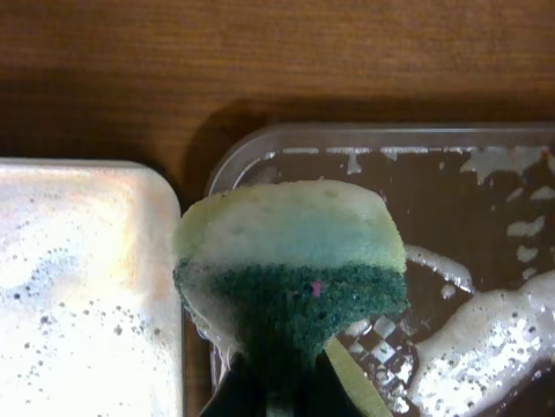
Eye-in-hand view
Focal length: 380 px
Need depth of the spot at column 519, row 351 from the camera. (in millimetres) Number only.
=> 244
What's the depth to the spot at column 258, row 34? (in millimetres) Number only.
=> 200
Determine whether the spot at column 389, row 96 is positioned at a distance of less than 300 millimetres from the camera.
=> yes
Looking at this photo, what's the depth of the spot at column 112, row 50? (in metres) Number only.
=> 0.197
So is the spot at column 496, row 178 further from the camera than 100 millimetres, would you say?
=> yes
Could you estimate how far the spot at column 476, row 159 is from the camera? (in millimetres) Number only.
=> 217
